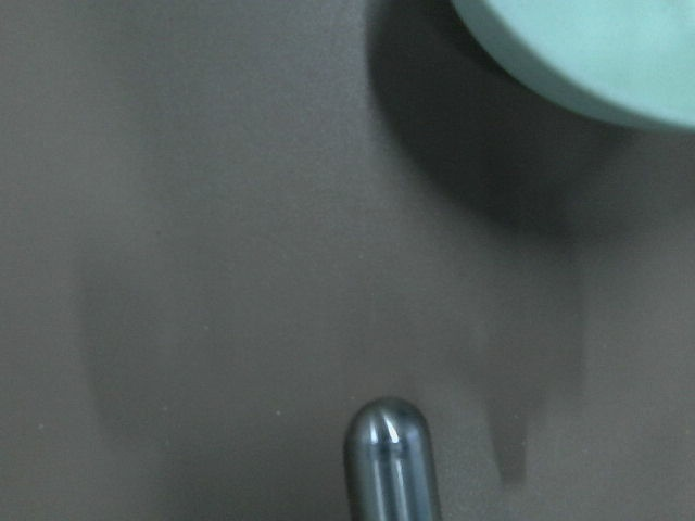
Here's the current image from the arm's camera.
The point at column 343, row 411 has a depth from the camera of 16.2cm.
The point at column 291, row 198 has a depth from the camera of 15.9cm.
The point at column 635, row 432 has a depth from the camera of 16.4cm.
The point at column 484, row 290 has a depth from the camera of 16.1cm.
The point at column 621, row 341 has a depth from the camera of 16.3cm.
The point at column 480, row 376 has a depth from the camera of 16.2cm.
